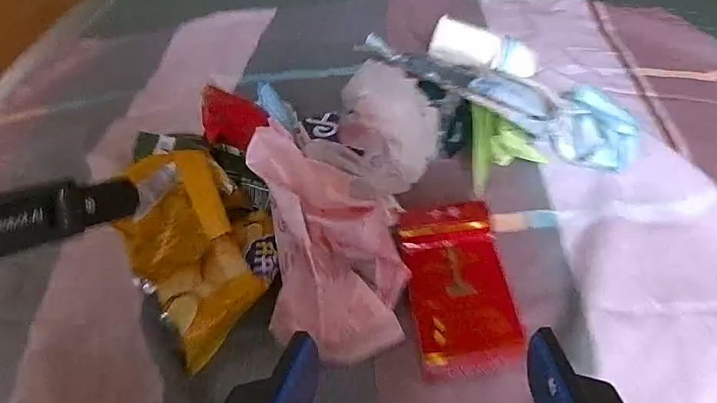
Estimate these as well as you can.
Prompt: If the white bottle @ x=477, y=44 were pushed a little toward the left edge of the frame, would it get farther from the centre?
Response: No.

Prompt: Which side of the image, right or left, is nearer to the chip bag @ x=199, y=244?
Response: Left.

